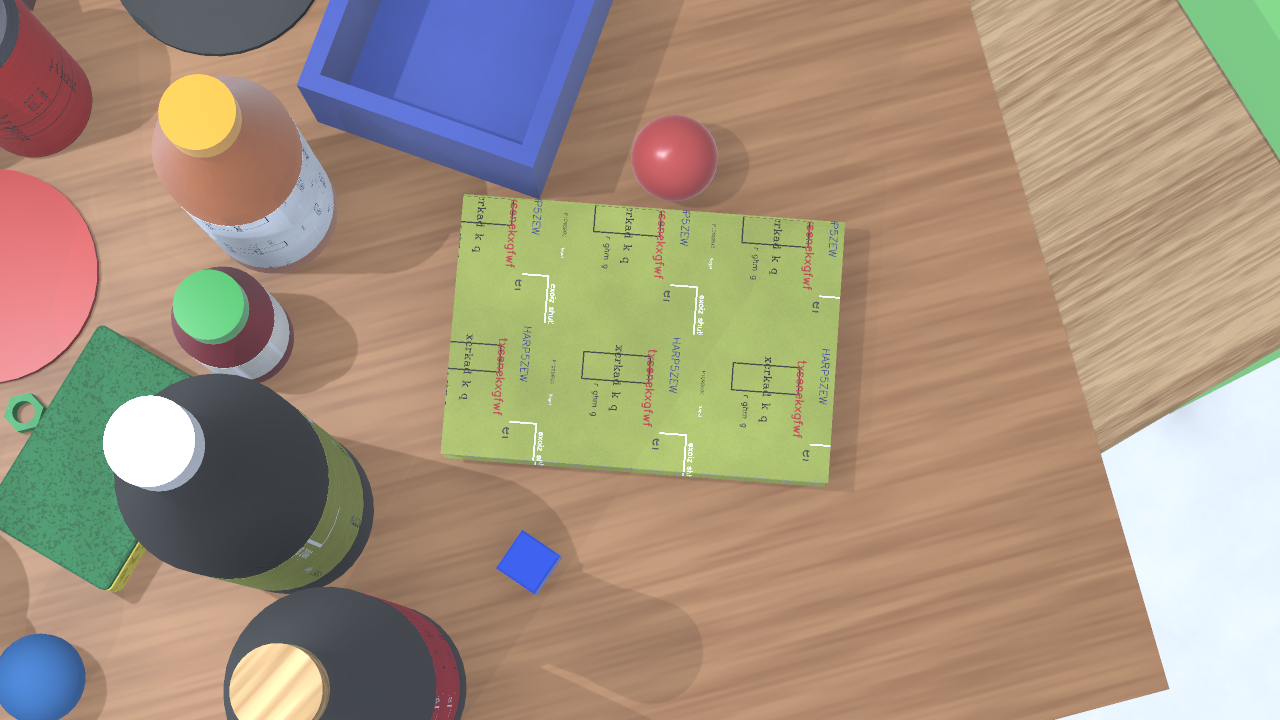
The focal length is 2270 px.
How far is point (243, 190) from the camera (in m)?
0.916
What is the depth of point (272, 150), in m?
0.916
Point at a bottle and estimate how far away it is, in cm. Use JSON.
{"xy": [243, 172], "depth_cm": 90.8}
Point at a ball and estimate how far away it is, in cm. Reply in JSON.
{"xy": [40, 678], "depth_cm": 99.0}
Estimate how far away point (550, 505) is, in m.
1.040
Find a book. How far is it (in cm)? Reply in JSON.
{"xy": [644, 340], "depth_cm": 103.0}
